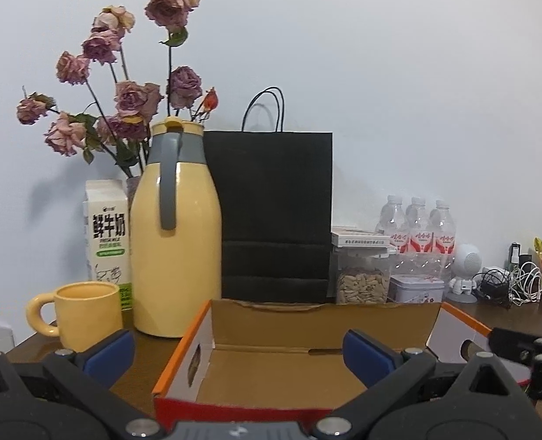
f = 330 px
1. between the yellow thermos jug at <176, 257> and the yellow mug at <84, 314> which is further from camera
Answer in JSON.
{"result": "yellow thermos jug"}
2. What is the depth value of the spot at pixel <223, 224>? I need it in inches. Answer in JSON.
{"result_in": 22.8}
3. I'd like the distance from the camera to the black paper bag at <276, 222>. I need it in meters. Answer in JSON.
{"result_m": 0.576}
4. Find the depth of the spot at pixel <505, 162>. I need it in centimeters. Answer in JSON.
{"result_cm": 70.8}
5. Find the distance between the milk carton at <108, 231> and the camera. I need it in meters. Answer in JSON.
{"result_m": 0.502}
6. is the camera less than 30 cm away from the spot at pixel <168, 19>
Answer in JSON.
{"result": false}
